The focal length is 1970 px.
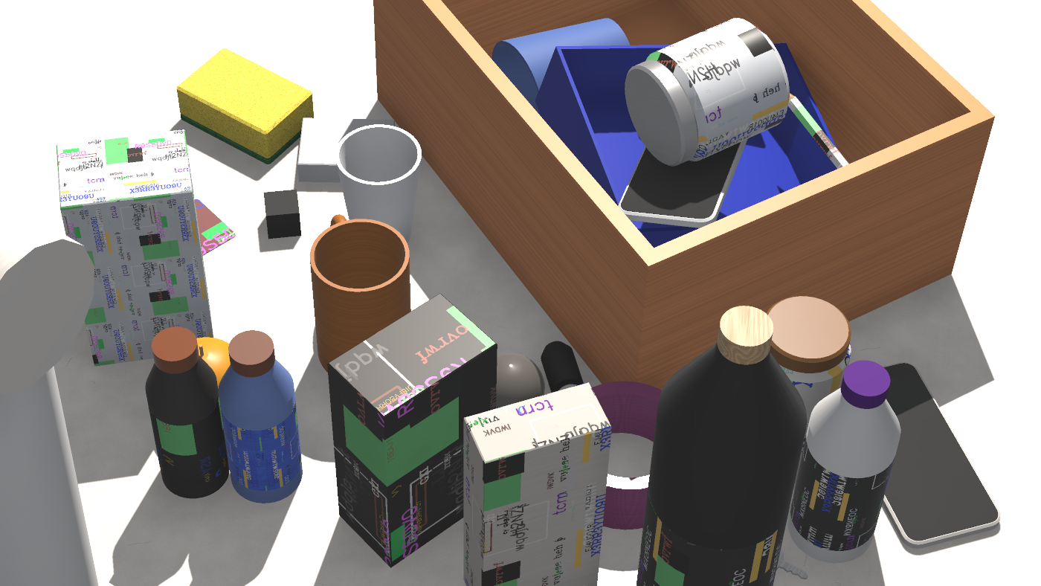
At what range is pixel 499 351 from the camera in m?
1.49

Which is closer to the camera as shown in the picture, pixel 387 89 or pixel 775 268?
pixel 775 268

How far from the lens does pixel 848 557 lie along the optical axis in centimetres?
136.6

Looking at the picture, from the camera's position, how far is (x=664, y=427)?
1.15 m

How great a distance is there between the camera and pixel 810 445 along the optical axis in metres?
1.31

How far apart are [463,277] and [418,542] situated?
0.846 feet

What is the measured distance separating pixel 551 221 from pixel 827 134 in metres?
0.26

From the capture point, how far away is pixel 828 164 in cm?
155.1

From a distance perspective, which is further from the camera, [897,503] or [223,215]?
[223,215]

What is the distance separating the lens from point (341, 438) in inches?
51.44

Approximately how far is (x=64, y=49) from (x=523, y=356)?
0.55 meters

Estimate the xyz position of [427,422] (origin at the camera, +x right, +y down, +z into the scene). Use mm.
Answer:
(-60, 84, 1273)

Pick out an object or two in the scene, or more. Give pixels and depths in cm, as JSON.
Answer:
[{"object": "sponge", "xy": [245, 105], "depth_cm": 160.9}]

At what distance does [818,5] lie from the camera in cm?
155.4

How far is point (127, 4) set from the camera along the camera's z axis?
1.75 m

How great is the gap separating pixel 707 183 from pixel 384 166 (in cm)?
26.7

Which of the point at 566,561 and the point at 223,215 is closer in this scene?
the point at 566,561

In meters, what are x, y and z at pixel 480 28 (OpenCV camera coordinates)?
(-0.034, -0.223, 1.663)
